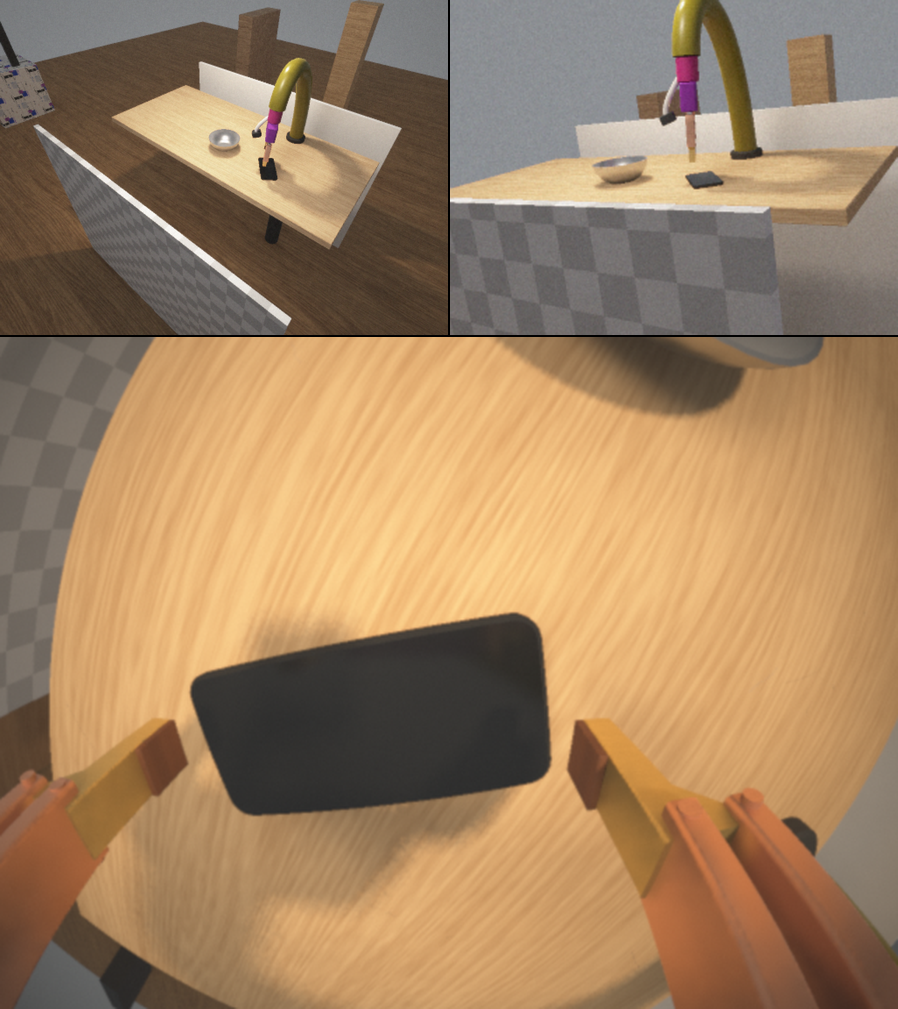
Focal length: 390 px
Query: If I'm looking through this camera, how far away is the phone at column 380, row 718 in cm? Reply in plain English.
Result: It's 13.7 centimeters away.
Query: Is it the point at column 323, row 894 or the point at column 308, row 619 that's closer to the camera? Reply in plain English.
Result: It's the point at column 308, row 619.
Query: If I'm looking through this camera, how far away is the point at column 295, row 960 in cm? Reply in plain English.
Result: Close to 19.4 centimeters.
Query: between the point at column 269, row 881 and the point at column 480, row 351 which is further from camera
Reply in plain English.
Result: The point at column 269, row 881.
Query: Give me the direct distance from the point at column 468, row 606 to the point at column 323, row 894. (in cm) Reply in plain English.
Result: They're about 16.3 centimeters apart.
